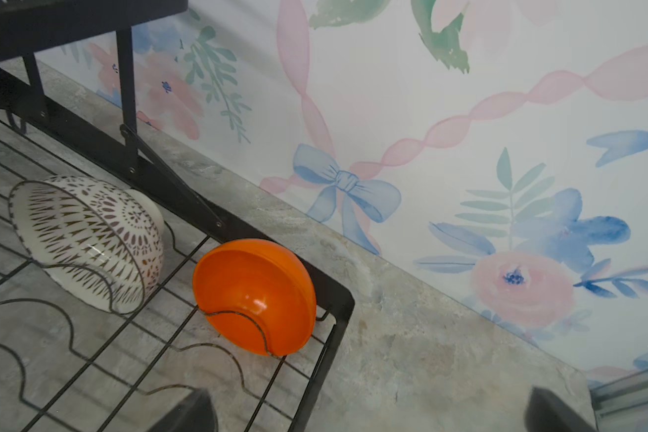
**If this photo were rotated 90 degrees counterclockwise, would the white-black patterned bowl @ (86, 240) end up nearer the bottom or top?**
Bottom

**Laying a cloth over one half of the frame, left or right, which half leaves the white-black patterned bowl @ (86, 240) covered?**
Left

